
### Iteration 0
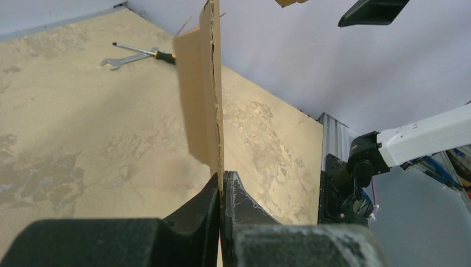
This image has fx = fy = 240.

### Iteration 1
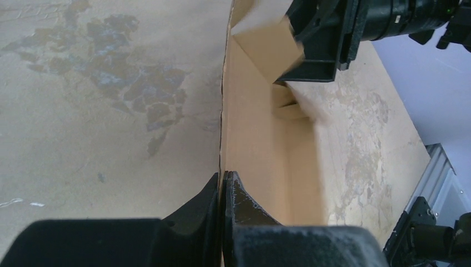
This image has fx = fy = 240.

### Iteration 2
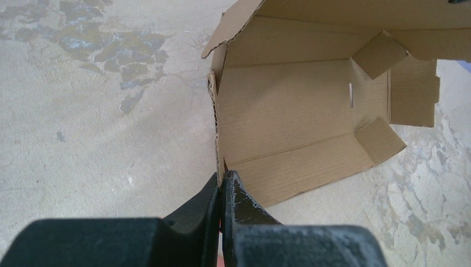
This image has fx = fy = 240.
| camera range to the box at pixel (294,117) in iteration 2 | 24.3cm. |
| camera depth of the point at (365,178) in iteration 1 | 45.8cm. |
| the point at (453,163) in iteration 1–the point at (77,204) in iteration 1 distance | 83.8cm. |
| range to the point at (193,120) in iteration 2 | 24.3cm. |
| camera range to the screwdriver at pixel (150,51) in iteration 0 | 61.9cm. |
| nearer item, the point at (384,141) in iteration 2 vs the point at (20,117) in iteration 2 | The point at (20,117) in iteration 2. |
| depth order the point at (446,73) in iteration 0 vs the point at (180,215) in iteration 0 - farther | The point at (446,73) in iteration 0. |
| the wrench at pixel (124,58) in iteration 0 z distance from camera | 56.0cm. |
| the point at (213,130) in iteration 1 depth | 31.7cm. |
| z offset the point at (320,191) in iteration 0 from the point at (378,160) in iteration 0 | 8.0cm. |
